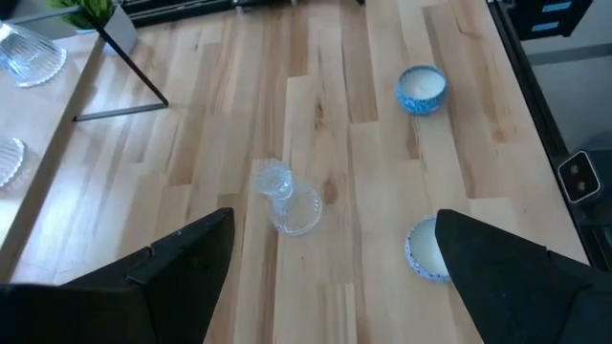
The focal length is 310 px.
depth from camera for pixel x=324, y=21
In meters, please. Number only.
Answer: 0.534
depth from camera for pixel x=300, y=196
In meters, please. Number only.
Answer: 0.391
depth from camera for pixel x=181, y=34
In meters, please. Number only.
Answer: 0.601
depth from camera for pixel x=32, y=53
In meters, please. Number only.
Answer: 0.361
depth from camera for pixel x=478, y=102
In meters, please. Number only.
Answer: 0.401
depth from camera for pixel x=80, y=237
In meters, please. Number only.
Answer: 0.430
